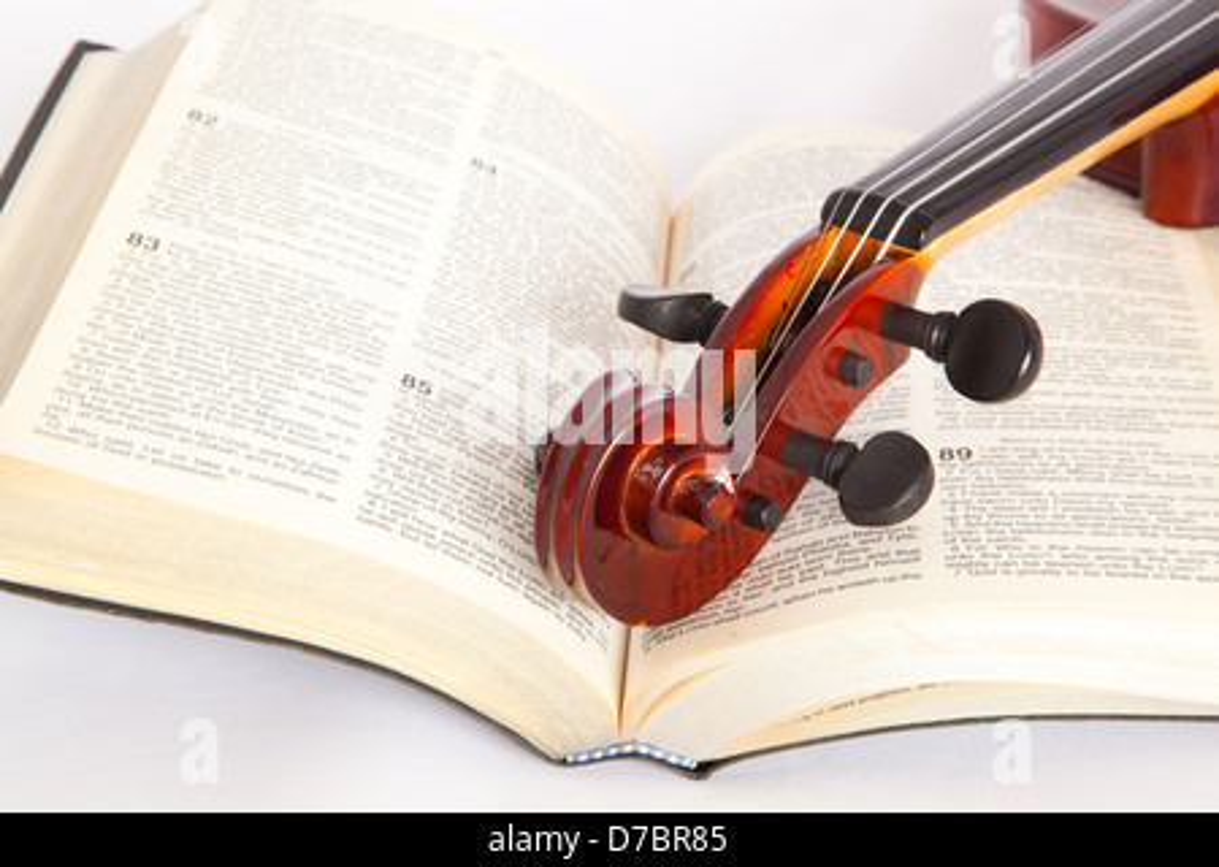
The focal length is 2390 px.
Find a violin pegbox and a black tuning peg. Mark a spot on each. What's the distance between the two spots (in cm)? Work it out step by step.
Violin pegbox: pixel (754, 432), depth ≈ 54.8 cm
Black tuning peg: pixel (973, 348), depth ≈ 53.4 cm
Difference across the image ≈ 5.2 cm
Depth difference = 54.8 − 53.4 = 1.4 cm
Straight-line distance = √(difference across the image² + depth difference²) = √(5.2² + 1.4²) = 5.4 cm
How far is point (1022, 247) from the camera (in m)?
0.665
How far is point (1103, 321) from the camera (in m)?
0.634
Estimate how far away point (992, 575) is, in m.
0.543
